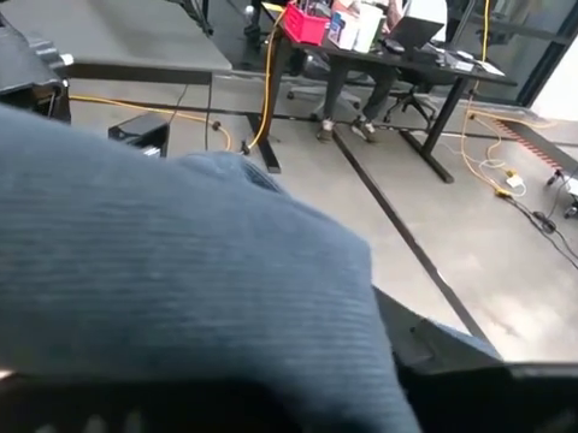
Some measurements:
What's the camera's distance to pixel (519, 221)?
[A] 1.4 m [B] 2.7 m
[B]
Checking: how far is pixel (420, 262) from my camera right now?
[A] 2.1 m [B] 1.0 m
[A]
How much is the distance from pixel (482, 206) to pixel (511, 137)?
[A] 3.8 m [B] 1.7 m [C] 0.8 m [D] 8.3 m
[B]
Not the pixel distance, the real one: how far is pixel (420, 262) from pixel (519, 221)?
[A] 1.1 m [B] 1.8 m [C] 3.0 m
[A]
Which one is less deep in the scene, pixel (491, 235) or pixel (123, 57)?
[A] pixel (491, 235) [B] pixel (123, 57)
[B]
